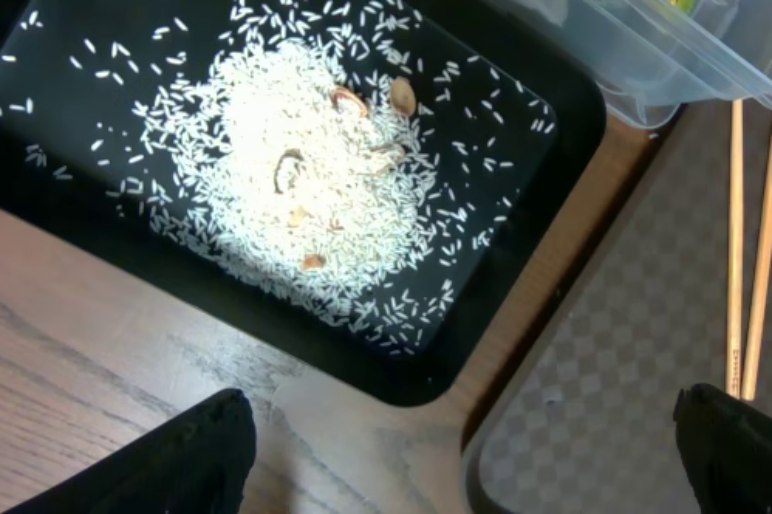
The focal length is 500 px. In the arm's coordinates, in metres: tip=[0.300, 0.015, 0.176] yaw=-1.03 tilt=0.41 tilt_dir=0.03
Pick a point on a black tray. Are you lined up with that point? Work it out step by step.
Black tray: at (404, 380)
Where the gripper would land: (391, 263)
Error right in the image ≈ 0.006 m
Error up in the image ≈ -0.061 m
Image right, in the arm's axes = (cos(yaw), sin(yaw)) = (cos(-1.03), sin(-1.03)) = (0.515, -0.857)
Image up, in the arm's axes = (-sin(yaw), cos(yaw)) = (0.857, 0.515)
Move = error right × image right + error up × image up = 0.006 × (0.515, -0.857) + (-0.061) × (0.857, 0.515) = (-0.049, -0.037) m
Target = tip + move = (0.300, 0.015) + (-0.049, -0.037) = (0.251, -0.022) m
Length of the move = √((-0.049)² + (-0.037)²) = 0.061 m
Lined up (within 0.02 m)? 0.061 ≥ 0.02, so no
